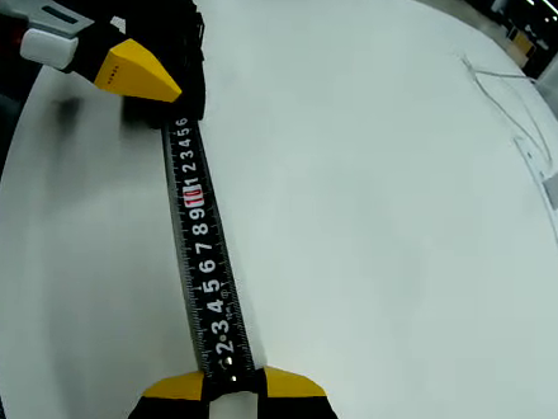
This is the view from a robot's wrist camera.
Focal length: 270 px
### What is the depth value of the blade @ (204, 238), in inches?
~4.7 inches.

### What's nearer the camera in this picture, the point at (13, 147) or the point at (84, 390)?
The point at (84, 390).

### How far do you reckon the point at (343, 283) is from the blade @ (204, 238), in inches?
~3.0 inches.

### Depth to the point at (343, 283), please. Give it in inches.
~5.5 inches.

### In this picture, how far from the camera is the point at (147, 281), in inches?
~4.9 inches.

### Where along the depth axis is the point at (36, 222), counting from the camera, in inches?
~4.9 inches.

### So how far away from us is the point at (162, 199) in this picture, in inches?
~5.7 inches.

